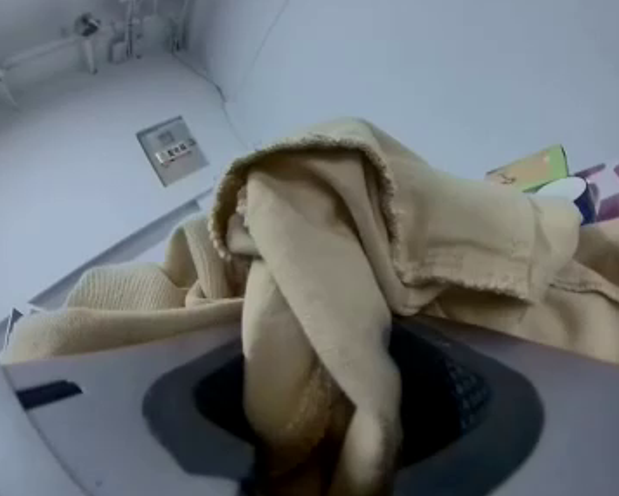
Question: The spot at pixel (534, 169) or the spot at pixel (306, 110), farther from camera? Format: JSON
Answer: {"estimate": "spot at pixel (306, 110)"}

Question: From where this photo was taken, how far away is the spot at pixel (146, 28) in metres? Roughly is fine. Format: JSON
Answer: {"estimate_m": 1.7}

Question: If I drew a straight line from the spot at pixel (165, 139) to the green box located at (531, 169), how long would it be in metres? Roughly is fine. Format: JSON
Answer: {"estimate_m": 2.5}

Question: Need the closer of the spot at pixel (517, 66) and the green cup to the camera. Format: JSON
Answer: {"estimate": null}

